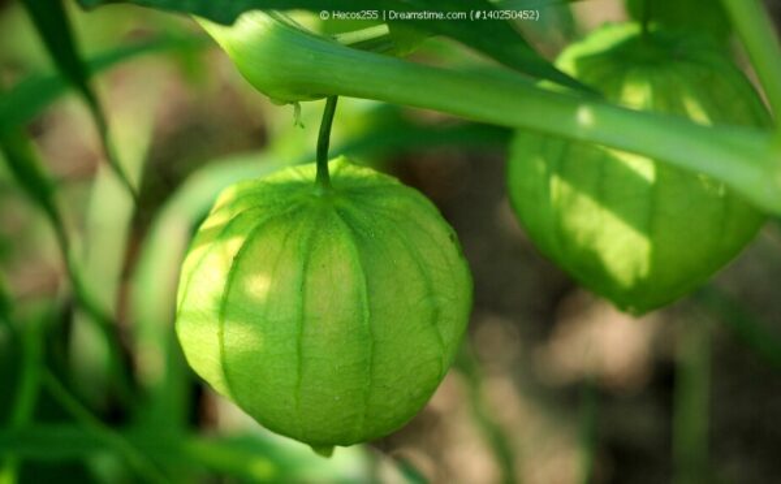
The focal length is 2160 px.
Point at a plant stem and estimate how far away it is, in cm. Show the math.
Location: (326, 145)
Edges: (322, 190), (329, 96)
Size in pixels = √((329 - 322)² + (190 - 96)²) = 94 px
Actual size ≈ 1.3 cm
Distance from the camera = focal length · actual size / size in pixels = 2160 · 1.3 / 94 = 29.9 cm
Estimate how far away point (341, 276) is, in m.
0.294
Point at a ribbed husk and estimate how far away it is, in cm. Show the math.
Location: (323, 302)
Edges: (180, 289), (466, 315)
Size in pixels = √((466 - 180)² + (315 - 289)²) = 287 px
Actual size ≈ 4.0 cm
Distance from the camera = focal length · actual size / size in pixels = 2160 · 4.0 / 287 = 30.1 cm
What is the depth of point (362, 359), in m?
0.292
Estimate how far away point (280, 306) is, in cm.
29.4
